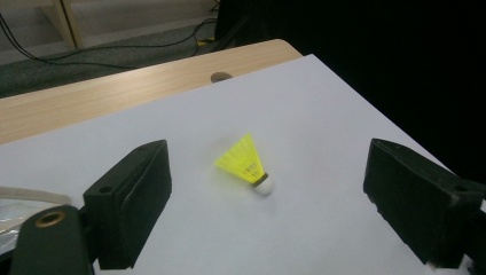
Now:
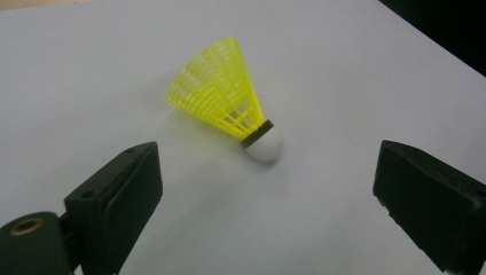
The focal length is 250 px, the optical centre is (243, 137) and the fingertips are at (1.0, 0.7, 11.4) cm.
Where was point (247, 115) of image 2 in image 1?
[255, 171]
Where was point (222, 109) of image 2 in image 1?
[242, 167]
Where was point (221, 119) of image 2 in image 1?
[240, 172]
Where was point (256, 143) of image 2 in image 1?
[259, 185]
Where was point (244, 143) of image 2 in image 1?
[253, 185]
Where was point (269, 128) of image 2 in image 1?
[267, 177]
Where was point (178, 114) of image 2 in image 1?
[217, 169]
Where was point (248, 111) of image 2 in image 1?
[255, 169]
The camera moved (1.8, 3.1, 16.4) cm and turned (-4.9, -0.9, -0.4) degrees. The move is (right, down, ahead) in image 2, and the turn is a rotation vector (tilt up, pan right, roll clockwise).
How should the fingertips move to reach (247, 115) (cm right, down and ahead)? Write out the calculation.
In image 1: (255, 171)
Lens distortion: small
With the camera's turn undone = (255, 171) rotated by (4.9, 0.9, 0.4) degrees = (259, 150)
Shift in y = 150 − 115 = 35 px
Pixels from centre = 150 − 137 = 13 px
Depth = (focal length × move down − pixels from centre × move ahead) / shift = (250 × 3.1 − 13 × 16.4) / 35 = (775 − 213.2) / 35 = 561.8 / 35 = 16.1 cm
Right of the camera = (x − centre x) × depth / focal length = (247 − 243) × 16.1 / 250 = 0.3 cm
Down from the camera = (y − centre y) × depth / focal length = (115 − 137) × 16.1 / 250 = -1.4 cm
From the fingertips = (right, down, depth) − fingertips = (0.3, -1.4, 16.1) − (1.0, 0.7, 11.4) = (-0.7, -2.1, 4.7) cm
If I closed now, would that point be between the fingertips? no
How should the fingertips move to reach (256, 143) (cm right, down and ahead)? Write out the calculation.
In image 1: (259, 185)
Lens distortion: small
With the camera's turn undone = (259, 185) rotated by (4.9, 0.9, 0.4) degrees = (262, 163)
Shift in y = 163 − 143 = 20 px
Pixels from centre = 163 − 137 = 26 px
Depth = (focal length × move down − pixels from centre × move ahead) / shift = (250 × 3.1 − 26 × 16.4) / 20 = (775 − 426.4) / 20 = 348.6 / 20 = 17.4 cm
Right of the camera = (x − centre x) × depth / focal length = (256 − 243) × 17.4 / 250 = 0.9 cm
Down from the camera = (y − centre y) × depth / focal length = (143 − 137) × 17.4 / 250 = 0.4 cm
From the fingertips = (right, down, depth) − fingertips = (0.9, 0.4, 17.4) − (1.0, 0.7, 11.4) = (-0.1, -0.3, 6.0) cm
If I closed now, would that point be between the fingertips? no
